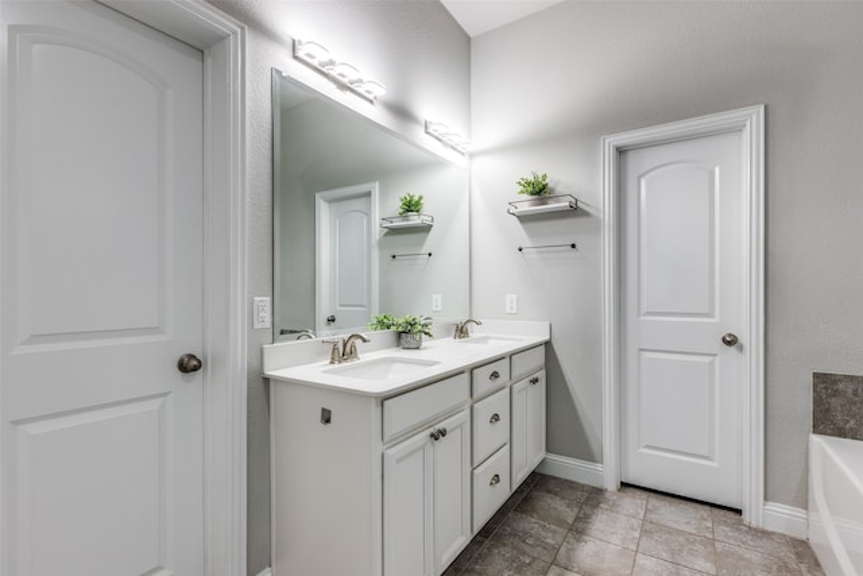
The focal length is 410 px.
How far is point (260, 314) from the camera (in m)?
1.540
